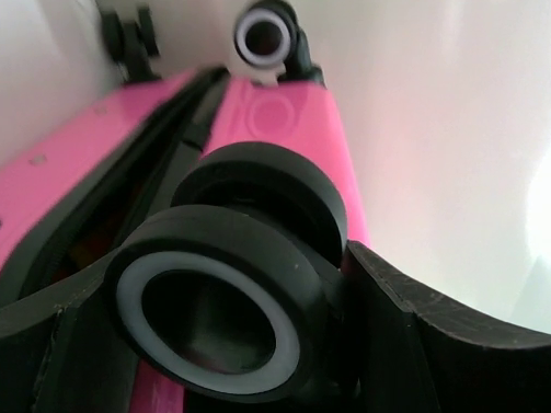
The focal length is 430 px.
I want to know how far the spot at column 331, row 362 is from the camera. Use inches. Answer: 4.9 in
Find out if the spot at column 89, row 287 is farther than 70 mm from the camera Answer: Yes
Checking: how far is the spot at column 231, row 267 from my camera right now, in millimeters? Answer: 98 mm
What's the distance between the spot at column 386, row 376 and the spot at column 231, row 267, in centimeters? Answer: 4.2 cm
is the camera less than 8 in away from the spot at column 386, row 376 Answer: Yes
